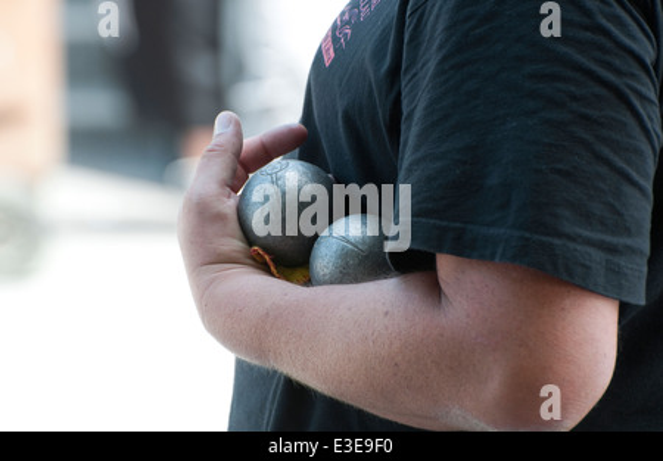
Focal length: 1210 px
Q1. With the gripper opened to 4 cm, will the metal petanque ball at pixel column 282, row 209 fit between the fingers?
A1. No.

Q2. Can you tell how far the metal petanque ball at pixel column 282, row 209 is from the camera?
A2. 88.5 cm.

